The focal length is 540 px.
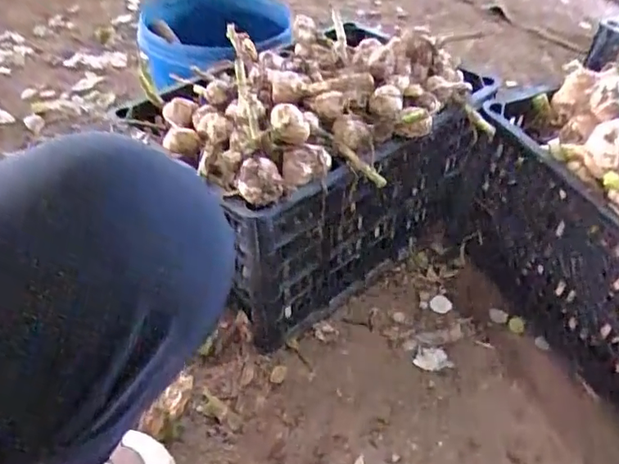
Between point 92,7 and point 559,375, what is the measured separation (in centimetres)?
151.0

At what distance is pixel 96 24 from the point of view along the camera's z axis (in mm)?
1482

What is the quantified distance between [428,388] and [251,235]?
287 millimetres

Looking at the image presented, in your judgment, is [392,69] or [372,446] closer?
[372,446]

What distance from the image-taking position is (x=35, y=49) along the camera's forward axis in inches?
51.99

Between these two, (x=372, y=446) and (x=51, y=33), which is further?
(x=51, y=33)

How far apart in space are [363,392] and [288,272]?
0.556 ft

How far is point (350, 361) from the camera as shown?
2.263 feet

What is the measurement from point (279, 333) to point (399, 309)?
17.7 centimetres

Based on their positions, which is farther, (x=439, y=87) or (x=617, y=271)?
(x=439, y=87)

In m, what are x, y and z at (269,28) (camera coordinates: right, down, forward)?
(-0.068, -0.350, 0.943)

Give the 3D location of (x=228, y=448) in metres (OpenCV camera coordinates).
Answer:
(-0.088, 0.237, 0.595)

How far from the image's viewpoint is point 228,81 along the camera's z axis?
70.8 cm

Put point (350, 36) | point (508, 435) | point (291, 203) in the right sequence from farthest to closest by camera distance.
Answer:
point (350, 36) > point (508, 435) > point (291, 203)

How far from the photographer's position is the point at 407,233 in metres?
0.805

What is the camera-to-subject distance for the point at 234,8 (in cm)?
101.3

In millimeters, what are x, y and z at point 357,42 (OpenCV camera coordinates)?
(72, -284, 818)

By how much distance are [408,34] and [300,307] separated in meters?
0.390

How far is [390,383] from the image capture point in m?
0.656

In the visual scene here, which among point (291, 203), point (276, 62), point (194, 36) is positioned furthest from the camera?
point (194, 36)

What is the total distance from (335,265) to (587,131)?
1.106 ft

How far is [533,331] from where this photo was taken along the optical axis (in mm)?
730

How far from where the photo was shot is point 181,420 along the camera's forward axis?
2.036 ft
